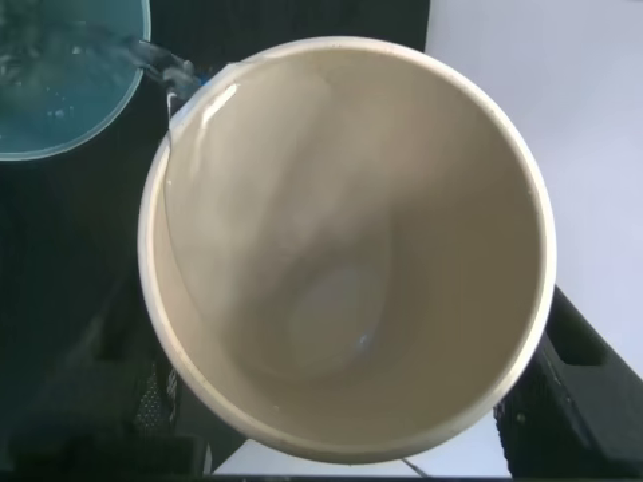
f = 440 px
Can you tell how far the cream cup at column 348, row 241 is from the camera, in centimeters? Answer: 12.0 cm or so.
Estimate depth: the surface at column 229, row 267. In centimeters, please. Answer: I'd say 10.6 cm.
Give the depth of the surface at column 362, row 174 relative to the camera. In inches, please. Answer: Depth: 4.4 in.
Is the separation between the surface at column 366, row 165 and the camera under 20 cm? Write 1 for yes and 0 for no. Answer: 1
